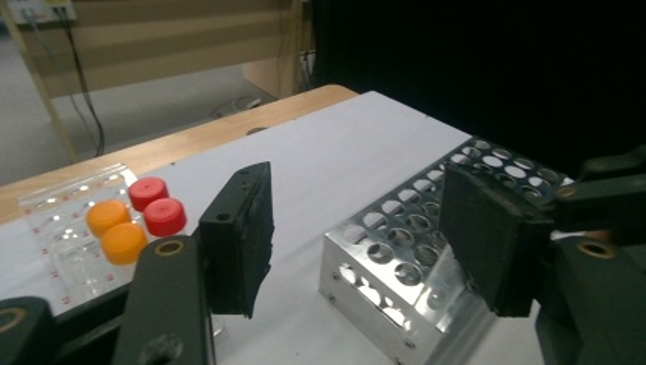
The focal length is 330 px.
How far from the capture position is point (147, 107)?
6.421ft

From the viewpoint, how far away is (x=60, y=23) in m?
1.129

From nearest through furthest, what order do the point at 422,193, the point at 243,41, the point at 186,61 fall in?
the point at 422,193, the point at 186,61, the point at 243,41

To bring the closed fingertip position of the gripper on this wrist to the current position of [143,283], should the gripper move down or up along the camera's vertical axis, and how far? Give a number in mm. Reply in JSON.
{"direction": "down", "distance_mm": 17}

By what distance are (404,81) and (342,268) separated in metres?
1.064

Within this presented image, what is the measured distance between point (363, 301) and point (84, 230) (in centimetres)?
20.8

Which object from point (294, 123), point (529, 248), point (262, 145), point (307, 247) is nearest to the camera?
point (529, 248)

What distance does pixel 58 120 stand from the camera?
1.326m

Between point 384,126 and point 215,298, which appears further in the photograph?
point 384,126

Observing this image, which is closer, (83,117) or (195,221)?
(195,221)

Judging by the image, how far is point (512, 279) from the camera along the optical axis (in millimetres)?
77

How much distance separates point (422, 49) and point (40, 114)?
2035mm

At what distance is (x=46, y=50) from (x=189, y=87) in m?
1.080

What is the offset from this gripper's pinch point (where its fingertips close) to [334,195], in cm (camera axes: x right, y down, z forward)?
(0.4, 1.3, 28.0)

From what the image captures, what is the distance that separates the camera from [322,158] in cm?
45.0

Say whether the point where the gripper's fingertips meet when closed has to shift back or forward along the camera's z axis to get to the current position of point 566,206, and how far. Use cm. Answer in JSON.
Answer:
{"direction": "forward", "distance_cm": 2.7}

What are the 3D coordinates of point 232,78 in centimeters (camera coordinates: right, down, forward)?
(-65.3, -75.5, 238.5)

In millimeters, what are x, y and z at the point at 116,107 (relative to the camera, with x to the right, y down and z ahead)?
(-1212, -444, 1931)

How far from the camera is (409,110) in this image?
58.8 cm

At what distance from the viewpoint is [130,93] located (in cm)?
208.4

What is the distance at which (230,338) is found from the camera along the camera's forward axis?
0.252 metres

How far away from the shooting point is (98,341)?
0.060 metres

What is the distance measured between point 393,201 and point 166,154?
0.340 meters

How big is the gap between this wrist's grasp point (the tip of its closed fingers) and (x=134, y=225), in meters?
0.129

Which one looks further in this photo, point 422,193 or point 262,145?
point 262,145

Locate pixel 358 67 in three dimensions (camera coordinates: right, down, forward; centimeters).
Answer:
(15.0, -47.9, 137.6)

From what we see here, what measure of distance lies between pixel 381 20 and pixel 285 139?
927 mm
